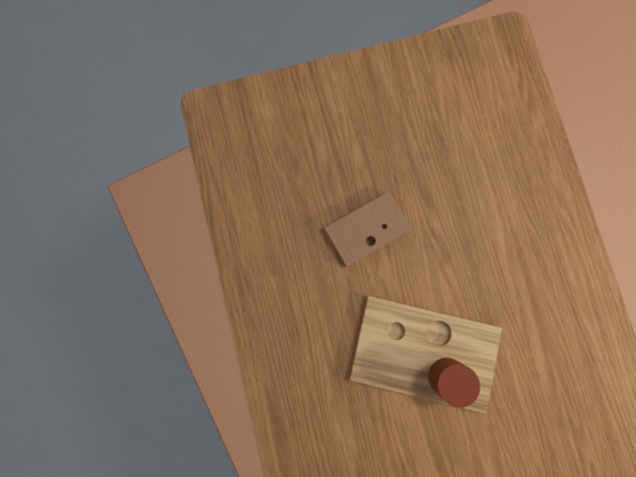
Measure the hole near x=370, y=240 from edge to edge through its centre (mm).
10
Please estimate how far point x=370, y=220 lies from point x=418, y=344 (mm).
127
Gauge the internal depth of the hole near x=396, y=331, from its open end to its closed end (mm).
6
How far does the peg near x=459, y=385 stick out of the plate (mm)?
30
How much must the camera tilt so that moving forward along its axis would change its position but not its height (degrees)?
84
